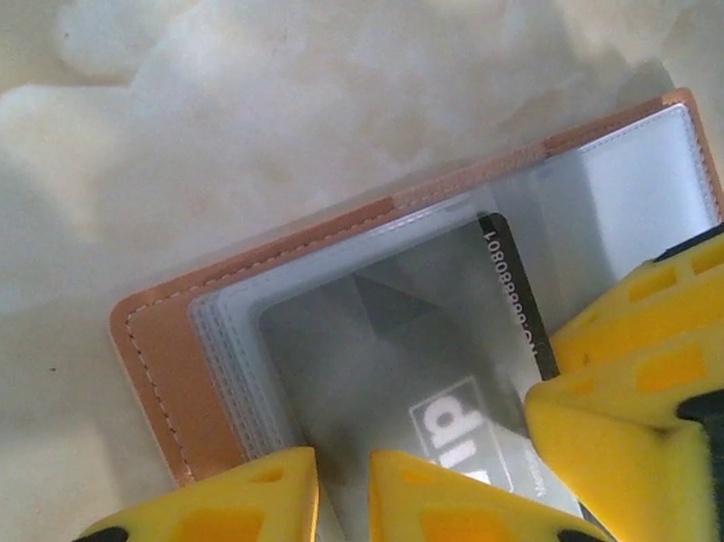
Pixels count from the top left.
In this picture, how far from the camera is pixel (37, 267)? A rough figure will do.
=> around 83 mm
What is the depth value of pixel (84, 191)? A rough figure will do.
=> around 86 mm
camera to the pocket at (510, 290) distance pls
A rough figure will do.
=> around 111 mm
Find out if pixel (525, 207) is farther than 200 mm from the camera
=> nope
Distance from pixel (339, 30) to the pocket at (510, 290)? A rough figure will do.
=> around 63 mm
